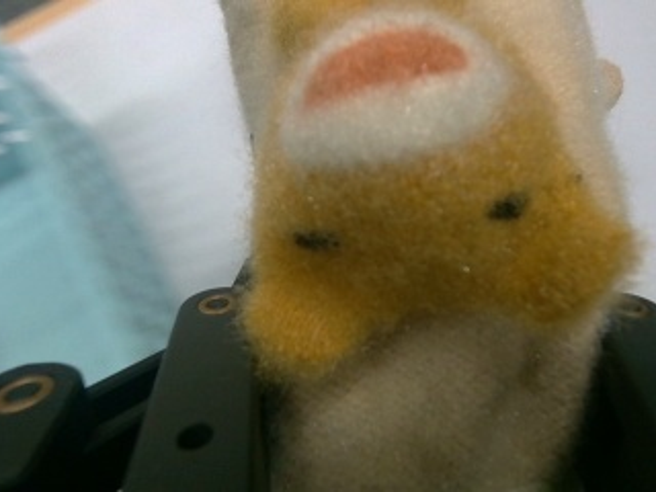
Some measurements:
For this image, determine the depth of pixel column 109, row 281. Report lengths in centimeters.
17.5

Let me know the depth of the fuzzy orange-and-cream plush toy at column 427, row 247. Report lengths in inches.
2.1

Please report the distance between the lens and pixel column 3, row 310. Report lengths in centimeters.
23.7

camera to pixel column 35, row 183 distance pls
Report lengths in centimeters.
25.7

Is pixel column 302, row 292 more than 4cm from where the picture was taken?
Yes.

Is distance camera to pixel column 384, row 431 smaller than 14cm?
Yes.

